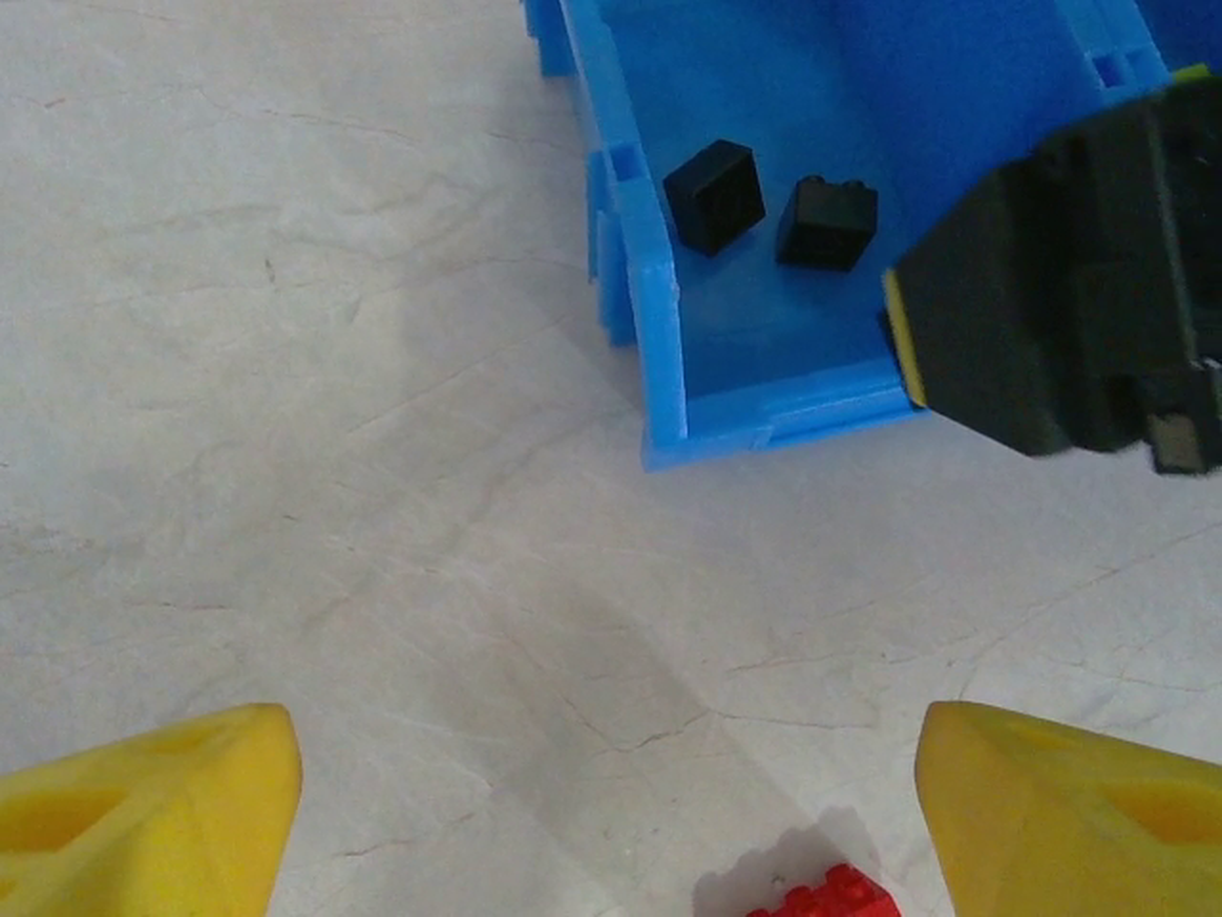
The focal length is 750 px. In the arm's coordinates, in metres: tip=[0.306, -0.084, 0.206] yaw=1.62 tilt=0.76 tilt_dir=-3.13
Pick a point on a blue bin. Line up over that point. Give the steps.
Blue bin: pixel (905, 96)
Where the gripper would land: (589, 715)
Error right in the image ≈ 0.131 m
Error up in the image ≈ 0.238 m
Image right, in the arm's axes = (cos(yaw), sin(yaw)) = (cos(1.62), sin(1.62)) = (-0.049, 0.999)
Image up, in the arm's axes = (-sin(yaw), cos(yaw)) = (-0.999, -0.049)
Move = error right × image right + error up × image up = 0.131 × (-0.049, 0.999) + 0.238 × (-0.999, -0.049) = (-0.244, 0.119) m
New position = tip + move = (0.306, -0.084) + (-0.244, 0.119) = (0.062, 0.035) m
Distance to move = √((-0.244)² + 0.119²) = 0.271 m
Already lined up (within 0.02 m)? 0.271 ≥ 0.02, so no
